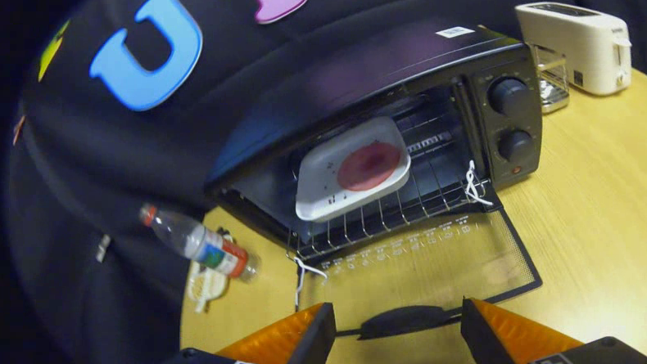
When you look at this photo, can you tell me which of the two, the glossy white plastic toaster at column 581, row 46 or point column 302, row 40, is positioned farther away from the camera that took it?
point column 302, row 40
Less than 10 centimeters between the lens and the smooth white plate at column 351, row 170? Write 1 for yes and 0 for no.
0
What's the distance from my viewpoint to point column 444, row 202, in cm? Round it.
25 centimeters
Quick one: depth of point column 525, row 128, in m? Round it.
0.20 meters
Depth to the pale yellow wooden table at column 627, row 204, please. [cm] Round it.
14 centimeters
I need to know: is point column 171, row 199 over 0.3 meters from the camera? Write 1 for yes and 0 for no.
1
